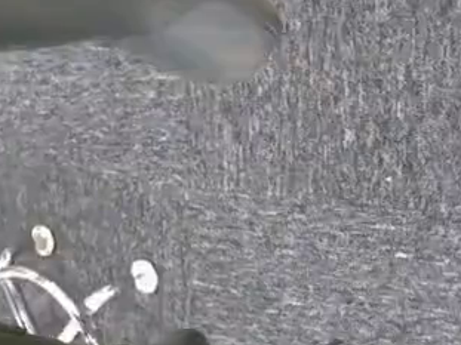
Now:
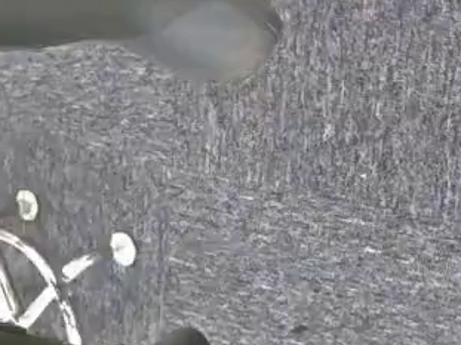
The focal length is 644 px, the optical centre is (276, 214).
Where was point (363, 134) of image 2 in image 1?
[386, 136]
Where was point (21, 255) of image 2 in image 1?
[41, 291]
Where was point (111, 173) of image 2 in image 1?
[128, 201]
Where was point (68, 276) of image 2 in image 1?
[91, 308]
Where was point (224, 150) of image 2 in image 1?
[242, 166]
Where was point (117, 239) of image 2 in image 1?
[138, 266]
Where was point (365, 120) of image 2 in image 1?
[386, 122]
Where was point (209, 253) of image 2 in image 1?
[234, 273]
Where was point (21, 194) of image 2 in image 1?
[36, 230]
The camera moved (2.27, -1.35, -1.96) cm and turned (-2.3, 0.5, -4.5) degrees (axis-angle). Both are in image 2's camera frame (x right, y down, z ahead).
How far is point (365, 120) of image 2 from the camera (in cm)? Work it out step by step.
In image 1: (386, 122)
Lens distortion: small
Without the rotation = (386, 122) rotated by (2.3, -0.5, 4.5) degrees = (389, 104)
Shift in x = 389 − 365 = 24 px
Pixels from centre = 389 − 276 = 113 px
Depth = (focal length × move right − pixels from centre × move ahead) / shift = (644 × 2.27 − 113 × (-1.96)) / 24 = (1461.88 − (-221.48)) / 24 = 1683.36 / 24 = 70.1 cm
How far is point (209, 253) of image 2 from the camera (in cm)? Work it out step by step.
In image 1: (234, 273)
Lens distortion: small
Without the rotation = (234, 273) rotated by (2.3, -0.5, 4.5) degrees = (225, 243)
Shift in x = 225 − 209 = 16 px
Pixels from centre = 225 − 276 = -51 px
Depth = (focal length × move right − pixels from centre × move ahead) / shift = (644 × 2.27 − (-51) × (-1.96)) / 16 = (1461.88 − 99.96) / 16 = 1361.92 / 16 = 85.1 cm
